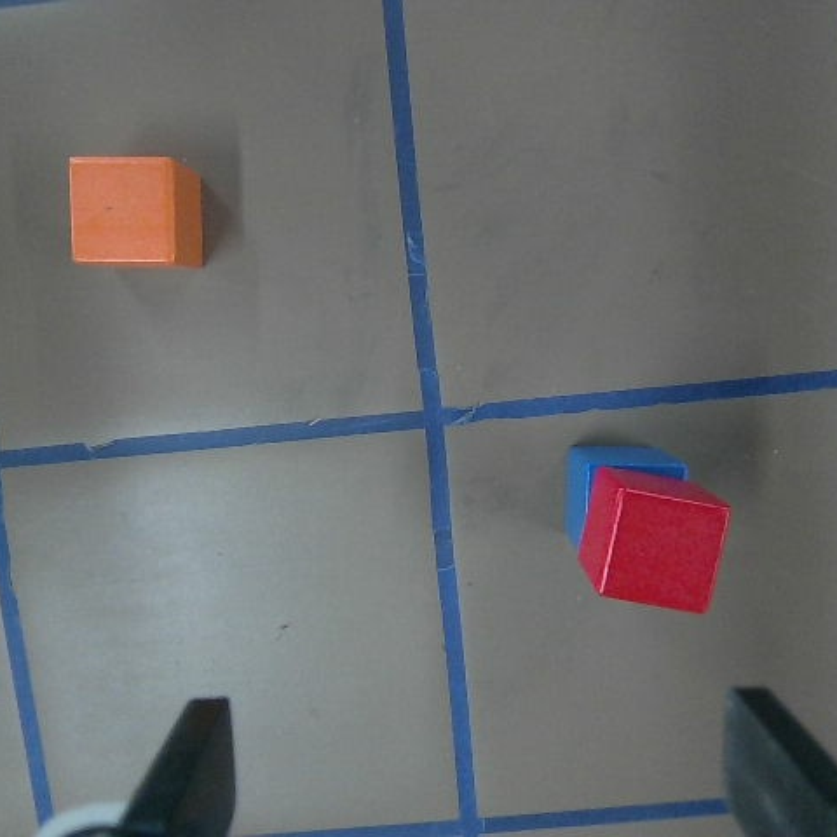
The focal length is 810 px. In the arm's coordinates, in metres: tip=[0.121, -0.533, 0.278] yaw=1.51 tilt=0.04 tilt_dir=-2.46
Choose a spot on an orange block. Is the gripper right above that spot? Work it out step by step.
Orange block: at (136, 204)
Going straight down, the gripper lands at: (452, 492)
Offset right in the image ≈ -0.146 m
Offset up in the image ≈ 0.147 m
Image right, in the arm's axes = (cos(yaw), sin(yaw)) = (cos(1.51), sin(1.51)) = (0.061, 0.998)
Image up, in the arm's axes = (-sin(yaw), cos(yaw)) = (-0.998, 0.061)
Move = offset right × image right + offset up × image up = -0.146 × (0.061, 0.998) + 0.147 × (-0.998, 0.061) = (-0.156, -0.137) m
Target = tip + move = (0.121, -0.533) + (-0.156, -0.137) = (-0.035, -0.670) m
Length of the move = √((-0.156)² + (-0.137)²) = 0.208 m
Lined up (within 0.02 m)? 0.208 ≥ 0.02, so no
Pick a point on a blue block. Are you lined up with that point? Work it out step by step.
Blue block: at (586, 461)
Going straight down, the gripper lands at: (452, 492)
Offset right in the image ≈ 0.066 m
Offset up in the image ≈ 0.022 m
Image right, in the arm's axes = (cos(yaw), sin(yaw)) = (cos(1.51), sin(1.51)) = (0.061, 0.998)
Image up, in the arm's axes = (-sin(yaw), cos(yaw)) = (-0.998, 0.061)
Move = offset right × image right + offset up × image up = 0.066 × (0.061, 0.998) + 0.022 × (-0.998, 0.061) = (-0.018, 0.067) m
Target = tip + move = (0.121, -0.533) + (-0.018, 0.067) = (0.103, -0.466) m
Length of the move = √((-0.018)² + 0.067²) = 0.069 m
Lined up (within 0.02 m)? 0.069 ≥ 0.02, so no
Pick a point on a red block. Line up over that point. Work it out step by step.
Red block: at (651, 544)
Going straight down, the gripper lands at: (452, 492)
Offset right in the image ≈ 0.084 m
Offset up in the image ≈ -0.008 m
Image right, in the arm's axes = (cos(yaw), sin(yaw)) = (cos(1.51), sin(1.51)) = (0.061, 0.998)
Image up, in the arm's axes = (-sin(yaw), cos(yaw)) = (-0.998, 0.061)
Move = offset right × image right + offset up × image up = 0.084 × (0.061, 0.998) + (-0.008) × (-0.998, 0.061) = (0.013, 0.083) m
Target = tip + move = (0.121, -0.533) + (0.013, 0.083) = (0.134, -0.450) m
Length of the move = √(0.013² + 0.083²) = 0.084 m
Lined up before the move (within 0.02 m)? 0.084 ≥ 0.02, so no
